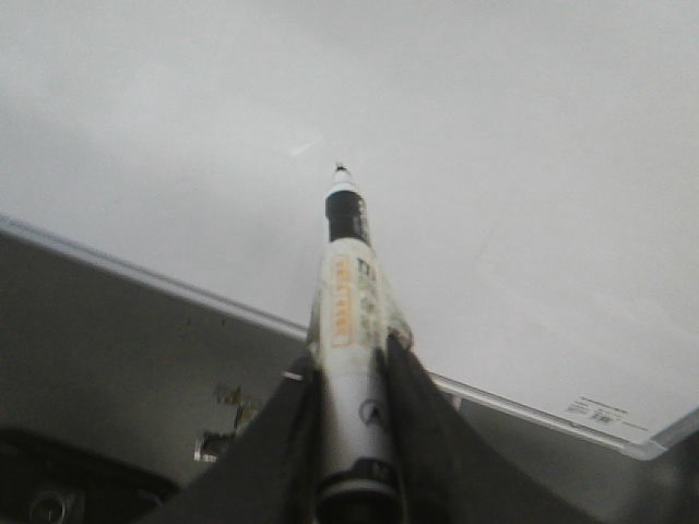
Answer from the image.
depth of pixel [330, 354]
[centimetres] about 12 cm
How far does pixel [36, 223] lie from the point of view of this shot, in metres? about 0.44 m
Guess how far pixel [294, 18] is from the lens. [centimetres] about 30 cm
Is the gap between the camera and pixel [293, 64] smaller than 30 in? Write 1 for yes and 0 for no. 1
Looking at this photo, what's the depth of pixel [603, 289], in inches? about 15 in
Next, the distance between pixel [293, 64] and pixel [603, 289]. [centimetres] about 26 cm
